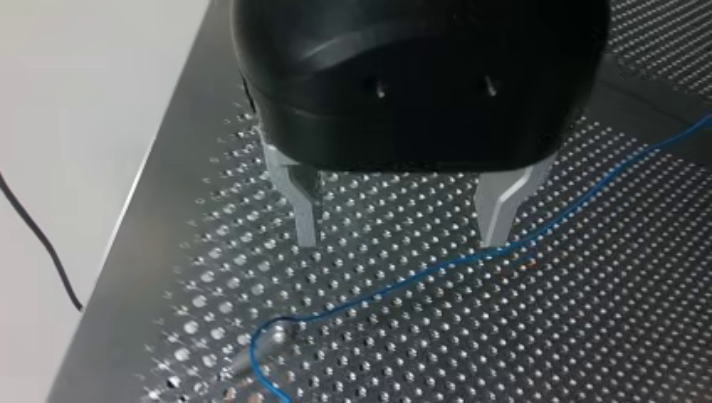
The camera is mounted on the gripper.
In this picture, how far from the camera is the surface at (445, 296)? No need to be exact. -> Its depth is about 47 cm.
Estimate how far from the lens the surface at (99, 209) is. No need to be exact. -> Its depth is about 39 cm.
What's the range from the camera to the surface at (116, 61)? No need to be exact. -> 45 cm.
